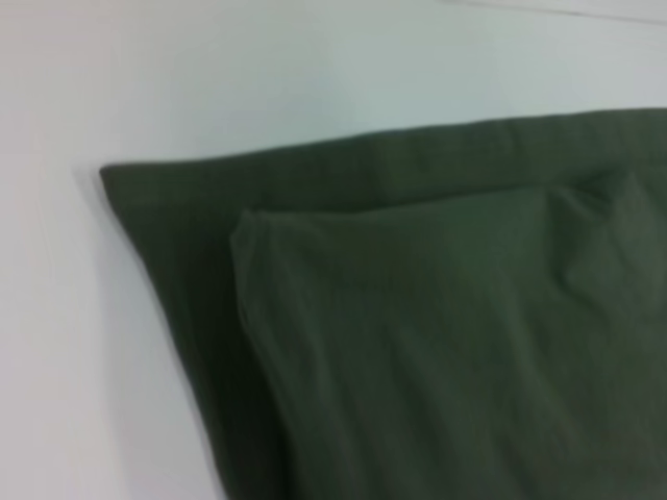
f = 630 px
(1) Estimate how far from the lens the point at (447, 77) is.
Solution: 0.410 metres
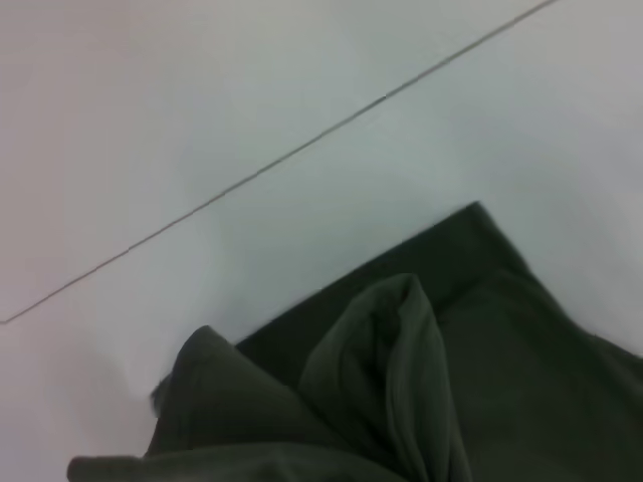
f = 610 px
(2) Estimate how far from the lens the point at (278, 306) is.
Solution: 0.433 metres
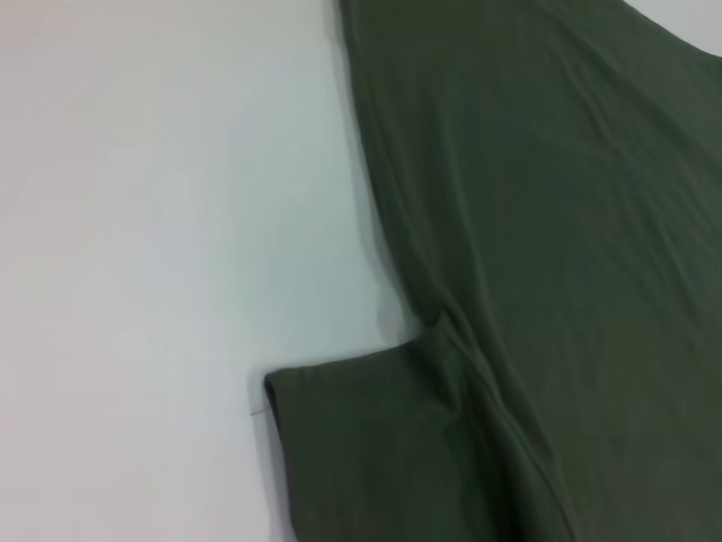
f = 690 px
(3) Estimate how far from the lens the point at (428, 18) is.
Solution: 0.459 metres
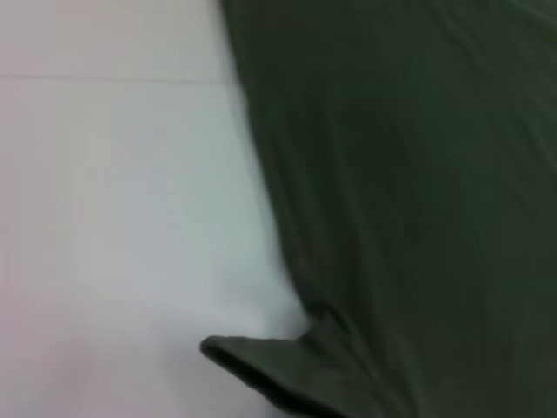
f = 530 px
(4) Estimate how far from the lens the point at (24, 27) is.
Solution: 0.347 metres
